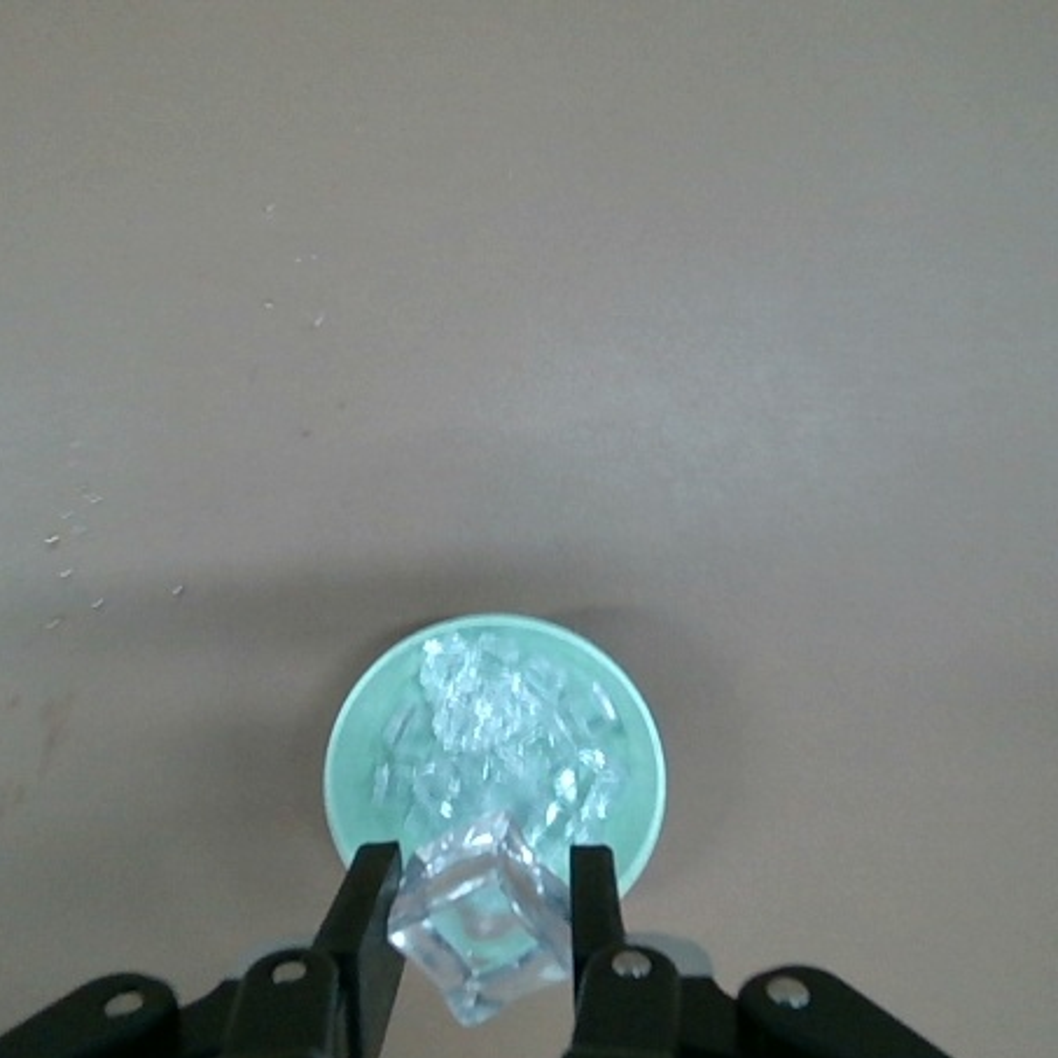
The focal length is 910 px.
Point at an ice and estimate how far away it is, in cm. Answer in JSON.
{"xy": [477, 921], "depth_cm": 18.1}
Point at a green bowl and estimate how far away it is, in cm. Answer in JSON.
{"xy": [634, 827], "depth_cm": 37.0}
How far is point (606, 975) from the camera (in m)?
0.114
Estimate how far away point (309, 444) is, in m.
0.399
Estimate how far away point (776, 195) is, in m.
0.390
